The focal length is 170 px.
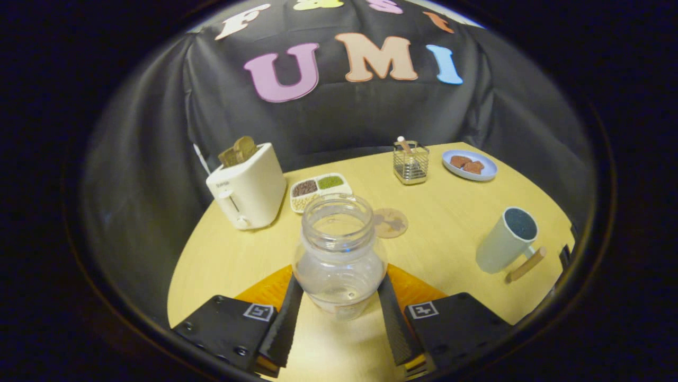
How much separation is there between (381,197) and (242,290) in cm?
36.3

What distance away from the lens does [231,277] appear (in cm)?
24.2

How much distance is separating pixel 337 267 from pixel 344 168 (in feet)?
1.504

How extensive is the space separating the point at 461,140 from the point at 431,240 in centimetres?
78.8

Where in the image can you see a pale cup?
(506, 241)

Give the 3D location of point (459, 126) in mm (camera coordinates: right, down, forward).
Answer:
(593, -421, 681)

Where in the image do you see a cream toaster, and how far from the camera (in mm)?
[248, 188], 294 mm

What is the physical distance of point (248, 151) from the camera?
0.356 m

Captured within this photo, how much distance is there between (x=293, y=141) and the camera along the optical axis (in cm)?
62.7

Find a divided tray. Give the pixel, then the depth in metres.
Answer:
(319, 190), 0.427 metres

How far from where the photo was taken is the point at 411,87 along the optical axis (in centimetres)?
54.5

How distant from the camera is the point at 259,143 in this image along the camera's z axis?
0.599 m

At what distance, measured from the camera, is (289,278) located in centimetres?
11.1

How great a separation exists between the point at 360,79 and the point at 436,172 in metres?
0.475

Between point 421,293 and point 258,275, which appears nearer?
point 421,293

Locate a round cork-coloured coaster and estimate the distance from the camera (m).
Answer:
(390,223), 0.320 m

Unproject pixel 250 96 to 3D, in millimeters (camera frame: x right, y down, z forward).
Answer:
(-353, -432, 472)

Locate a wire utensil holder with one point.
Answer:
(411, 163)

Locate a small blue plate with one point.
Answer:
(470, 165)

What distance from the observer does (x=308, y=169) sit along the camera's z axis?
0.555 metres

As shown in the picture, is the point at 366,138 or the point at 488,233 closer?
the point at 488,233

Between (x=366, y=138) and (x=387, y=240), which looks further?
(x=366, y=138)

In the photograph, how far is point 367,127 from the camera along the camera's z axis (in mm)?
643
